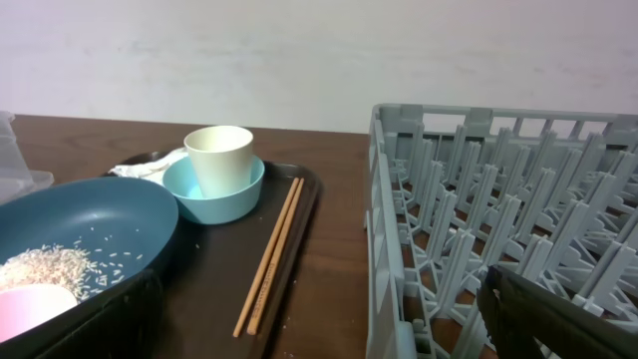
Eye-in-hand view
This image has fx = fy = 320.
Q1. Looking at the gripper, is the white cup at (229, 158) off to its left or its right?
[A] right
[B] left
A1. B

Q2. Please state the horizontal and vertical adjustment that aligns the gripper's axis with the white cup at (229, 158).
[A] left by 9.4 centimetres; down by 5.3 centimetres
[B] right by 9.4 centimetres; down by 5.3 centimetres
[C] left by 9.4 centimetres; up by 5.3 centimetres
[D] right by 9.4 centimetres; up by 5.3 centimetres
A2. A

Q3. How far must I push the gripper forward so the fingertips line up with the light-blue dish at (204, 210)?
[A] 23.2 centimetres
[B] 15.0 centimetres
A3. A

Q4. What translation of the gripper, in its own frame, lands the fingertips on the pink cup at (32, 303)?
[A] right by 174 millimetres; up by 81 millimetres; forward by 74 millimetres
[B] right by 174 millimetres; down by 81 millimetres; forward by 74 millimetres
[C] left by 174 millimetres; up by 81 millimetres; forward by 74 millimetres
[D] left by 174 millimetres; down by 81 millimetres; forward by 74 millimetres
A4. D

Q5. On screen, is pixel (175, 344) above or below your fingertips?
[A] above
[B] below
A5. B

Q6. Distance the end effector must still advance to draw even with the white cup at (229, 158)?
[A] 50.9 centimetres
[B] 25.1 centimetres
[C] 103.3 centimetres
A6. B

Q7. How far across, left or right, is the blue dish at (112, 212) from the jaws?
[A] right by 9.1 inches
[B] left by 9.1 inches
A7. B

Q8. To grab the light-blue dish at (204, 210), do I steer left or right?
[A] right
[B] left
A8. B

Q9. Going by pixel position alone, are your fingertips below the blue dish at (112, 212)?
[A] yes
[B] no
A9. A

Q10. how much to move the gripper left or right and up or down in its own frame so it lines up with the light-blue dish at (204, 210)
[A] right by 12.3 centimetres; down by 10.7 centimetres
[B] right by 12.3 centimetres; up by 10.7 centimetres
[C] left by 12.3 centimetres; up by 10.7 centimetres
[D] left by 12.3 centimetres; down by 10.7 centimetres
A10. D

